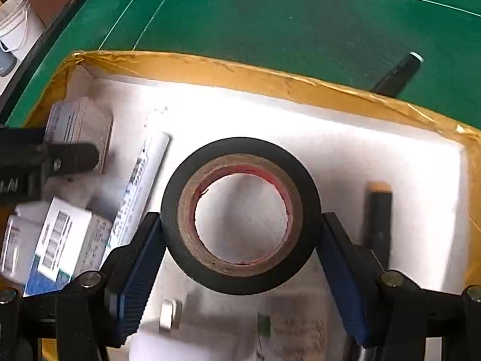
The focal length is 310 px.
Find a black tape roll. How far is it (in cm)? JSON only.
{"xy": [230, 156], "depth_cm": 11.9}
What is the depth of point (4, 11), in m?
1.308
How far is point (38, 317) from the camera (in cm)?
5.7
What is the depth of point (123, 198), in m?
0.175
